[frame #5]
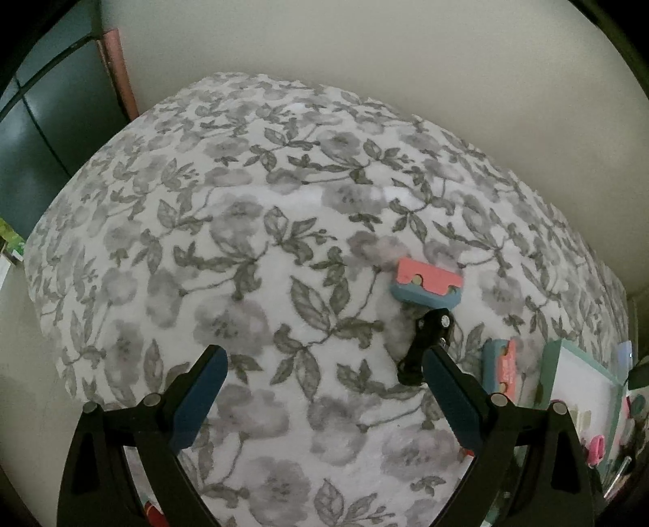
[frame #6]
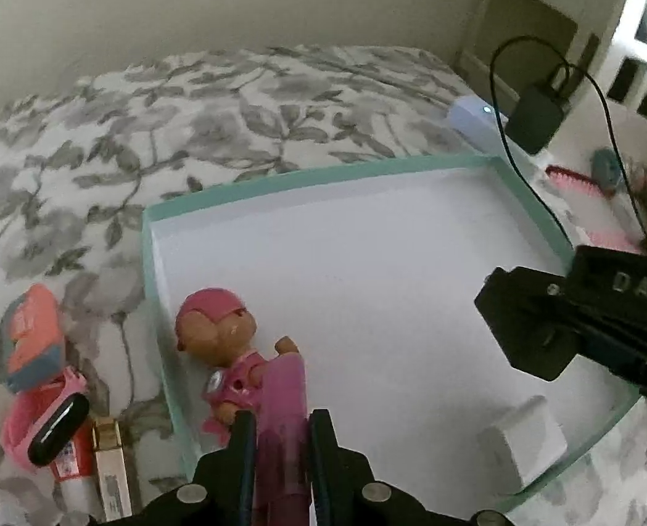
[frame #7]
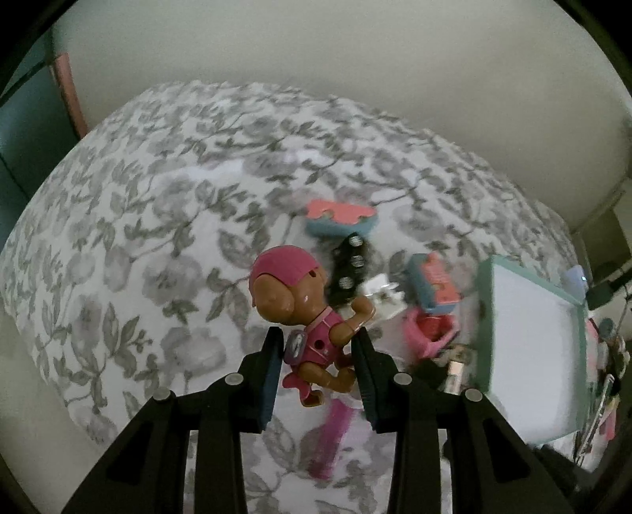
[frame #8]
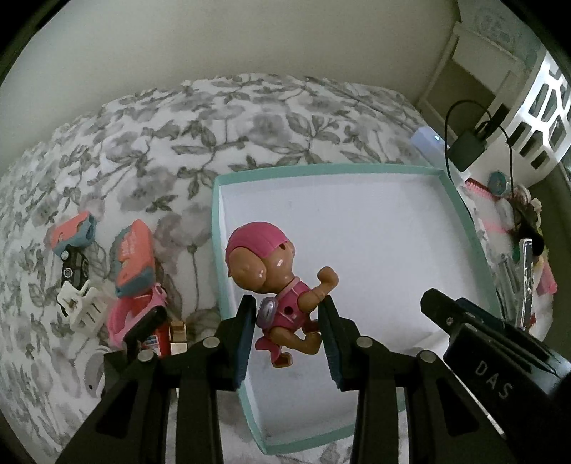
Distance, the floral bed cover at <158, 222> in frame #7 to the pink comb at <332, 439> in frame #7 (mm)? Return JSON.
{"estimate_mm": 286}
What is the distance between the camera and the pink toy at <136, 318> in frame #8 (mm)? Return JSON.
{"estimate_mm": 122}
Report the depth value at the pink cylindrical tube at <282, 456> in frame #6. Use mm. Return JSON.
{"estimate_mm": 104}
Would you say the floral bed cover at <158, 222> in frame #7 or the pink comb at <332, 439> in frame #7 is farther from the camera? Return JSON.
{"estimate": "floral bed cover"}
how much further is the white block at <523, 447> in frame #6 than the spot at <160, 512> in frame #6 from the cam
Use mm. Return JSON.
{"estimate_mm": 96}
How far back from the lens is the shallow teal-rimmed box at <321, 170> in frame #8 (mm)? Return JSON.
{"estimate_mm": 202}
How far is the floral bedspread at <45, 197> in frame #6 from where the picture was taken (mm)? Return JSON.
{"estimate_mm": 243}
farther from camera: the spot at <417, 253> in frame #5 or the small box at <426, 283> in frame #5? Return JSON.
{"estimate": "spot at <417, 253> in frame #5"}
